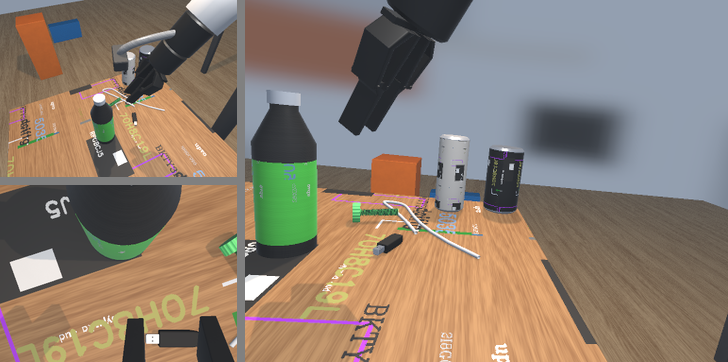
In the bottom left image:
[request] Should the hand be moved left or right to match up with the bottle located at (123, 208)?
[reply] Left
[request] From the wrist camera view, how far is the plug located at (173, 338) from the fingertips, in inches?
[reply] Approx. 5.6 in
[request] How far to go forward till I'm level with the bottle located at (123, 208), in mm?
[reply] Approx. 32 mm
